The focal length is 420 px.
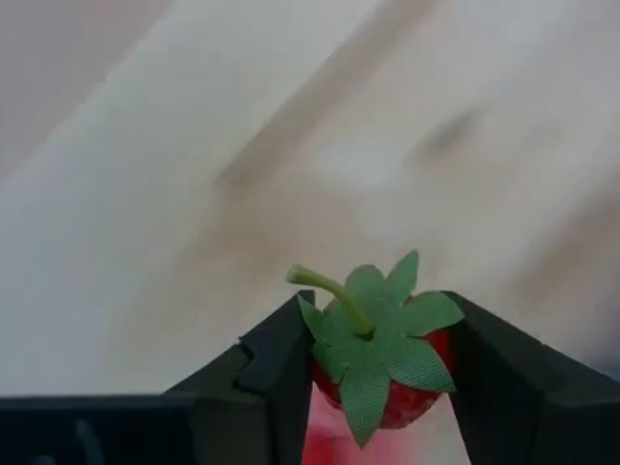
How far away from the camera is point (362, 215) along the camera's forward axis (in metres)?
0.14

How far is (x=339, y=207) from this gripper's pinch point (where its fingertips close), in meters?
0.05

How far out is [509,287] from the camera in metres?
0.16

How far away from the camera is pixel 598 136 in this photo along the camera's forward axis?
150mm

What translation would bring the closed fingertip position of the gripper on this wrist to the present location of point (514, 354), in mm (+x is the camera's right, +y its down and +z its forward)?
(18, 0, -40)

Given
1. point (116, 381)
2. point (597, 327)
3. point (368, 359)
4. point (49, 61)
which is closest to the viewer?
point (368, 359)

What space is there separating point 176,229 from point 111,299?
3.1 centimetres

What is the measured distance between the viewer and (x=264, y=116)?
13.5cm

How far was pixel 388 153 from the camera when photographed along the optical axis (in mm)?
142

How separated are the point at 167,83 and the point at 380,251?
8.8 centimetres

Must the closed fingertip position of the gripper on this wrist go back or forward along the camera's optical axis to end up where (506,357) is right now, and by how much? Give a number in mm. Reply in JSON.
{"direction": "back", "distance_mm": 41}

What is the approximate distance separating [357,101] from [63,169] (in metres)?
0.09

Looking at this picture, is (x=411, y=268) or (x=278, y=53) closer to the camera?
(x=411, y=268)

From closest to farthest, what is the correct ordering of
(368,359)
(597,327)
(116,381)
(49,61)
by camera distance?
(368,359), (49,61), (116,381), (597,327)

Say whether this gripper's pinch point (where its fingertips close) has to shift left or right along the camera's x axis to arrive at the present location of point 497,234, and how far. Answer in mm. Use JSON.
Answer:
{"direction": "right", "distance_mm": 53}

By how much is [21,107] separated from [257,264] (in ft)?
0.27

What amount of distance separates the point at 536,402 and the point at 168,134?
120 millimetres

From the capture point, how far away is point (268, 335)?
79mm

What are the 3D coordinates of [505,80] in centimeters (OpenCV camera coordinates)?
(6.8, -5.3, 14.2)

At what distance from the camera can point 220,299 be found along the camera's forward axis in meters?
0.14

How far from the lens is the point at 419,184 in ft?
0.48

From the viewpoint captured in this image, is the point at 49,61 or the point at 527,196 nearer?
the point at 49,61

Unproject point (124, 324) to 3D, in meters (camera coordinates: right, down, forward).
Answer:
(-0.061, 0.031, 0.142)

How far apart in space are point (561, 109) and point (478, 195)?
4.4 cm

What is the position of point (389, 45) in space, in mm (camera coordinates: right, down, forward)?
(26, -61, 135)

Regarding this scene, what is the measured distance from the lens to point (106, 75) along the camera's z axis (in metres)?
0.13
